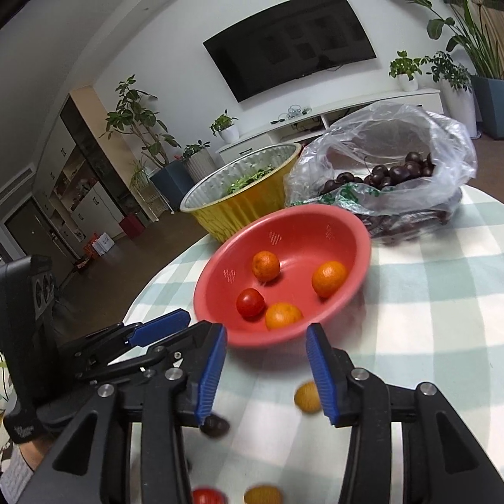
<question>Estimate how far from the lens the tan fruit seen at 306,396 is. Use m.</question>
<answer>0.163 m</answer>
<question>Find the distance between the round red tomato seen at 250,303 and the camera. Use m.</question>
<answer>0.262 m</answer>
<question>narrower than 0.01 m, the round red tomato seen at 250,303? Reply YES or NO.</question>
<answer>NO</answer>
